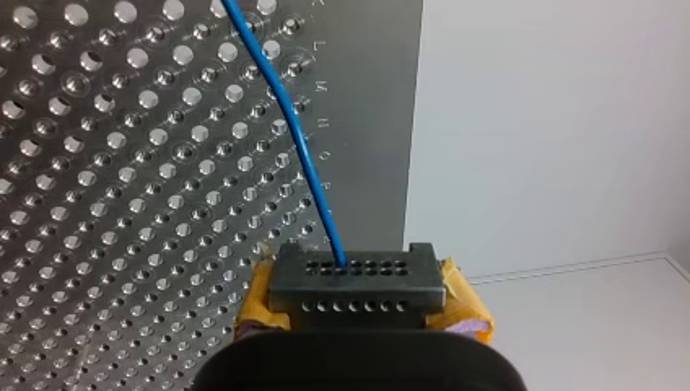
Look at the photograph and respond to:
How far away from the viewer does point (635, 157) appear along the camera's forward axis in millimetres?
1180

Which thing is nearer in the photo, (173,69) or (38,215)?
(173,69)

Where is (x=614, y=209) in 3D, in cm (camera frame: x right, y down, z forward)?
(68.8, 0.0, 126.9)

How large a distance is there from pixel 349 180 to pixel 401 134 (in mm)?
39

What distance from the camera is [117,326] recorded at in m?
0.32

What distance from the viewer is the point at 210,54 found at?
225 millimetres

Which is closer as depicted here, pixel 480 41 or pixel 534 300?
pixel 480 41

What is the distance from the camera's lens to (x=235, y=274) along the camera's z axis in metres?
0.31

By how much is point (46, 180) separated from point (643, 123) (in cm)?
122.0

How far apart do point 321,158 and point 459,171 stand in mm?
887

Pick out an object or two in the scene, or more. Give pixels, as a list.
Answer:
- blue cable (300, 147)

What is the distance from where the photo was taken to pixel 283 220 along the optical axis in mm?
290

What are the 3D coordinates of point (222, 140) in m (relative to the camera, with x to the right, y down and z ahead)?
(-0.064, -0.035, 0.251)

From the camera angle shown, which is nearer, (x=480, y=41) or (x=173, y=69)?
(x=173, y=69)

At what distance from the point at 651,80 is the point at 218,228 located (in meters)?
1.11

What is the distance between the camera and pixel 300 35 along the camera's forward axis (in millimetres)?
227

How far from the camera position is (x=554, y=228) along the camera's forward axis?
50.10 inches

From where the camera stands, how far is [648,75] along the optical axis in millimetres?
1058
